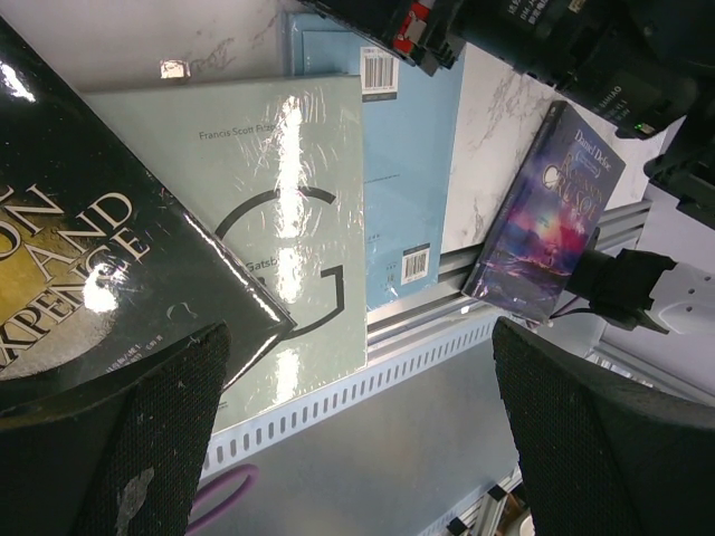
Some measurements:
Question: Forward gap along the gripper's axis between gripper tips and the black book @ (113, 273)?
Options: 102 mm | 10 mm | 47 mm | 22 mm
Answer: 47 mm

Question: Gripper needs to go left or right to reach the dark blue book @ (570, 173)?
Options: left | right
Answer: right

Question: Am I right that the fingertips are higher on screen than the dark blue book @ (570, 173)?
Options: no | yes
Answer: no

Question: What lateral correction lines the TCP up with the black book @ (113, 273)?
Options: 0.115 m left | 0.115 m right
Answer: 0.115 m left

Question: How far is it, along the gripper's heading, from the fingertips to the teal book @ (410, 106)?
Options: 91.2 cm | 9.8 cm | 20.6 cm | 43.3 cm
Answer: 20.6 cm

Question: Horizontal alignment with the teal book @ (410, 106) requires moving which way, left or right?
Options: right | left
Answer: right

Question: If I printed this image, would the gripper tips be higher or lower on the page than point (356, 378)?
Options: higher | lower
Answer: higher

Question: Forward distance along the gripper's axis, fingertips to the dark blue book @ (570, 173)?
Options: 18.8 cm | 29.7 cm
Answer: 29.7 cm

